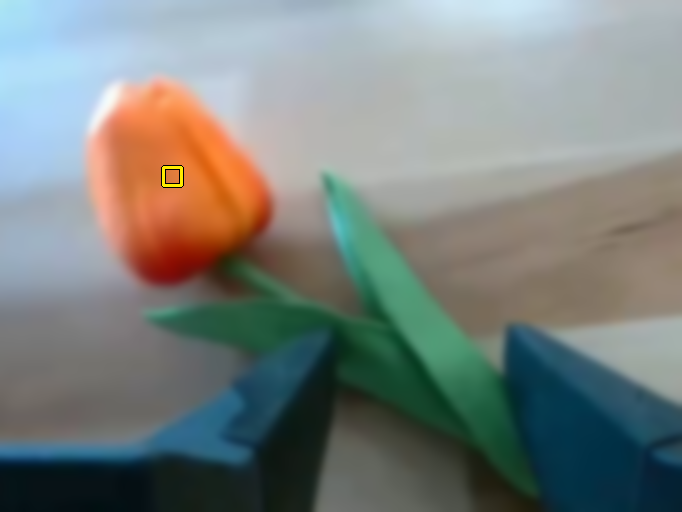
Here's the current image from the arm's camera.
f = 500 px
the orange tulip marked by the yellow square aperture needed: 4.1 cm
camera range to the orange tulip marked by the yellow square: 10.6 cm
